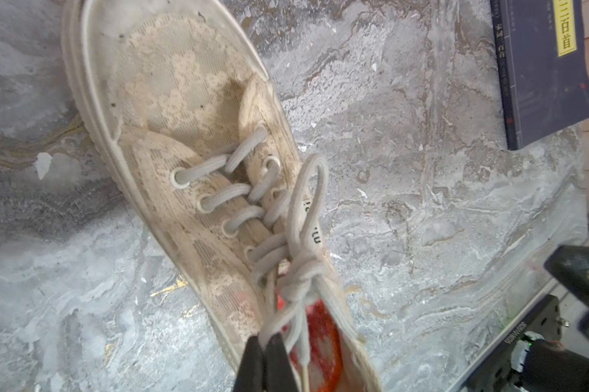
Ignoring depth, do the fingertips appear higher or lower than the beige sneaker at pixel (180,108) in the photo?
lower
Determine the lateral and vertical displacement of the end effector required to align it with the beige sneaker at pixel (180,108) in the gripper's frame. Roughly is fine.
left 0.04m; up 0.06m
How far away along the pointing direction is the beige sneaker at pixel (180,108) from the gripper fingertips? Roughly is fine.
approximately 0.07m
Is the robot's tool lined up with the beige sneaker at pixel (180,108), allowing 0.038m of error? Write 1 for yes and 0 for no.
0
